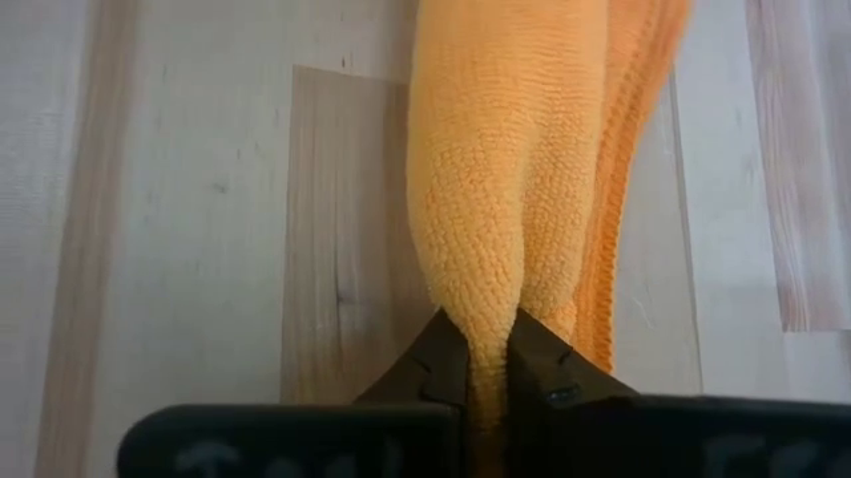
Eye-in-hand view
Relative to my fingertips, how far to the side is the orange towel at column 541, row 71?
Right by 1.6 centimeters.
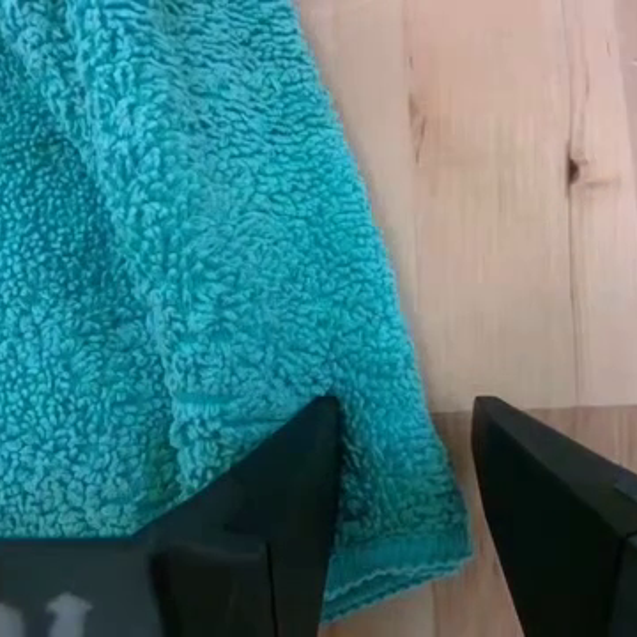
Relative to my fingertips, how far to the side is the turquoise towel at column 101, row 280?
Left by 5.9 centimeters.
